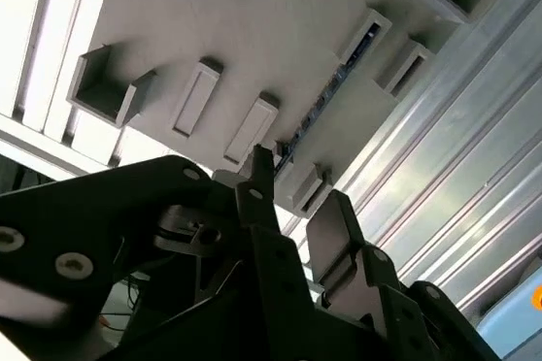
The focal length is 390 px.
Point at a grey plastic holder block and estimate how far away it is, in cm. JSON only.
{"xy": [206, 74], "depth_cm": 26.3}
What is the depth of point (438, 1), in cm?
21.4
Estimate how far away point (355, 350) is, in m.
0.083
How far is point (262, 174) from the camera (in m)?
0.135
